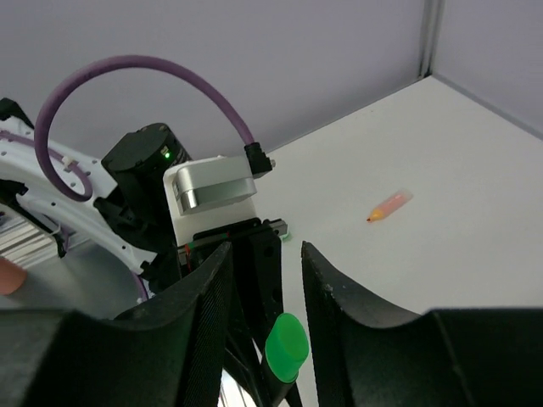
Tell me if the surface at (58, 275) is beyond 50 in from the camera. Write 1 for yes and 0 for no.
0
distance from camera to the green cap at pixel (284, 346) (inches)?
6.7 in
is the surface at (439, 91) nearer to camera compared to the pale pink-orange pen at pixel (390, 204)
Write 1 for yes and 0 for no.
0
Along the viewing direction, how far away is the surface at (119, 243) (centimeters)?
47.0 cm
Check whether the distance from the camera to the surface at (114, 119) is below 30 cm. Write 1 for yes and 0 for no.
0
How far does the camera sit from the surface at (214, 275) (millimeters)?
105 mm
